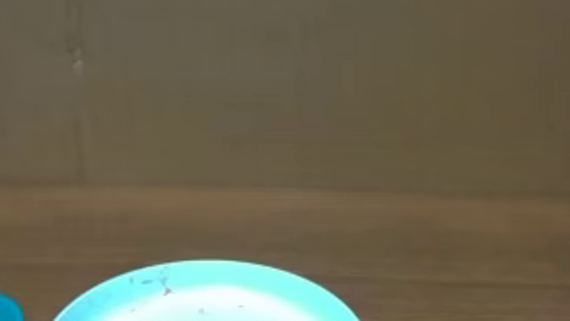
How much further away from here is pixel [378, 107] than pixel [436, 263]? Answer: Around 11 cm, I think.
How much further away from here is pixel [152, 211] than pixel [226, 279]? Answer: Around 15 cm, I think.
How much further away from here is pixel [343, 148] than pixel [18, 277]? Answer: Around 17 cm, I think.
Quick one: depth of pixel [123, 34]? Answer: The depth is 59 cm.
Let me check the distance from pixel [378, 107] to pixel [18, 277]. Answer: About 36 cm apart.
